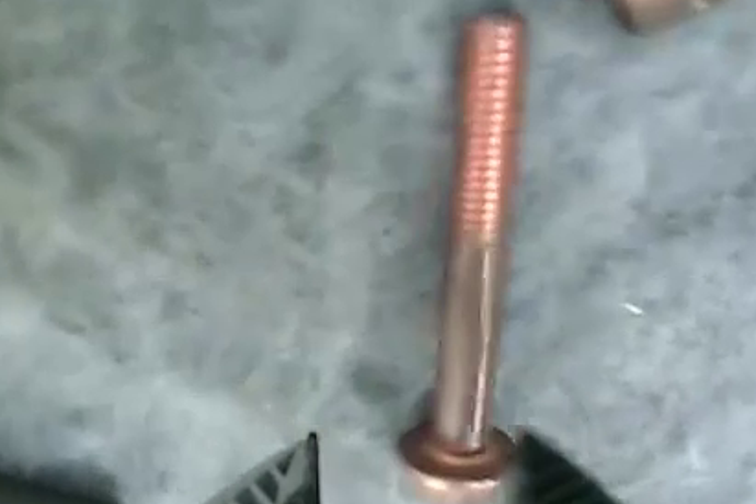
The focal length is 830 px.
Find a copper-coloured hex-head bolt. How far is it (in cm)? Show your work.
Pixel: (455, 449)
Edges: (448, 498), (522, 18)
Apparent size = sqrt((522 - 448)^2 + (498 - 18)^2) = 486 px
Physical size ≈ 7.5 cm
Distance = focal length * physical size / apparent size = 830 * 7.5 / 486 = 12.8 cm
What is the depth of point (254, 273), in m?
0.13
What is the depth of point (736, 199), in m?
0.13
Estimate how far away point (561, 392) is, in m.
0.14
